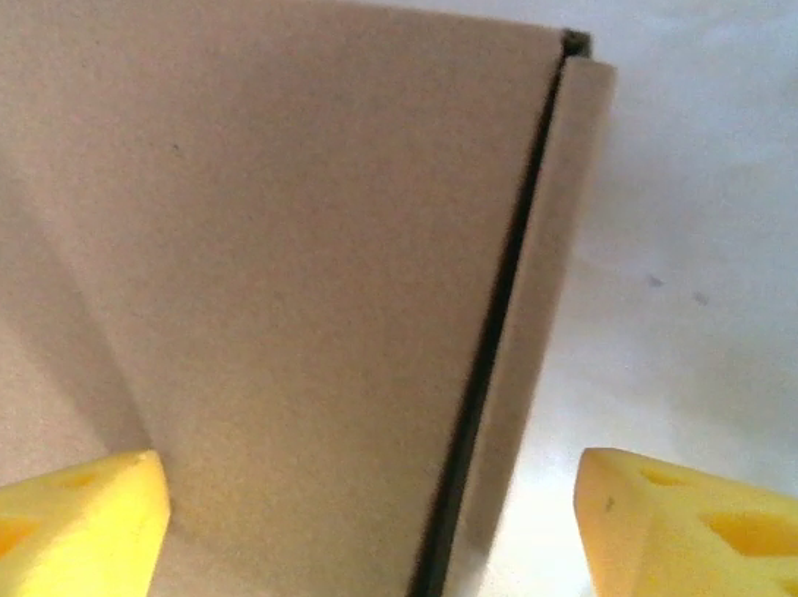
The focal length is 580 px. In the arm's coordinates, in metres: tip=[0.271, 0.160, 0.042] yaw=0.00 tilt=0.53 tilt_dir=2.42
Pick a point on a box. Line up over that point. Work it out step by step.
Box: pixel (245, 233)
Spot straight below the gripper: (371, 478)
Offset right in the image ≈ -0.017 m
Offset up in the image ≈ 0.040 m
Image right, in the arm's axes = (cos(yaw), sin(yaw)) = (cos(0.00), sin(0.00)) = (1.000, 0.000)
Image up, in the arm's axes = (-sin(yaw), cos(yaw)) = (0.000, 1.000)
Move = offset right × image right + offset up × image up = -0.017 × (1.000, 0.000) + 0.040 × (0.000, 1.000) = (-0.017, 0.040) m
Goal = tip + move = (0.271, 0.160) + (-0.017, 0.040) = (0.254, 0.200) m
Distance to move = √((-0.017)² + 0.040²) = 0.043 m
Lined up before moving (within 0.02 m)? 0.043 ≥ 0.02, so no
